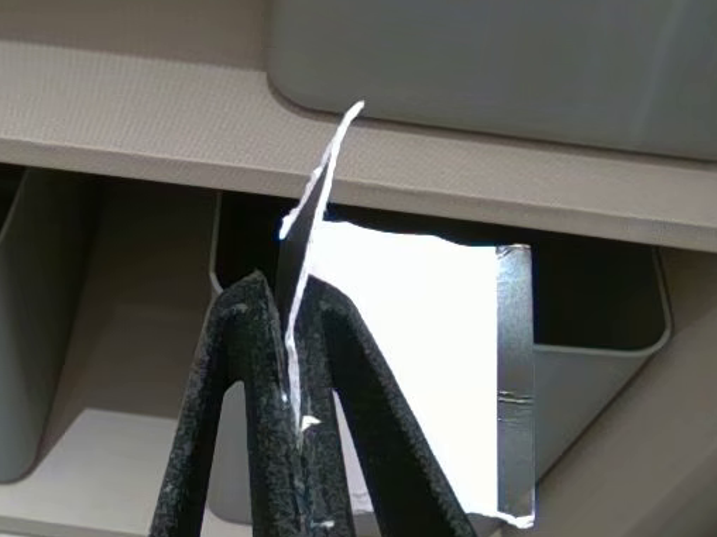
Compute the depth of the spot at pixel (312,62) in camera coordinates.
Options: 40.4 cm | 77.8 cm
40.4 cm
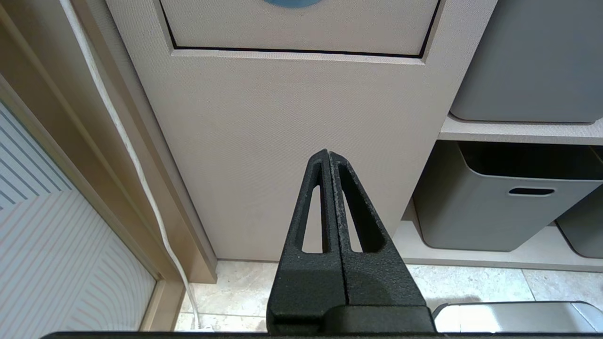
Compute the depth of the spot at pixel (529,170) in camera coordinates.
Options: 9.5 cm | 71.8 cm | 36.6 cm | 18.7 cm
71.8 cm
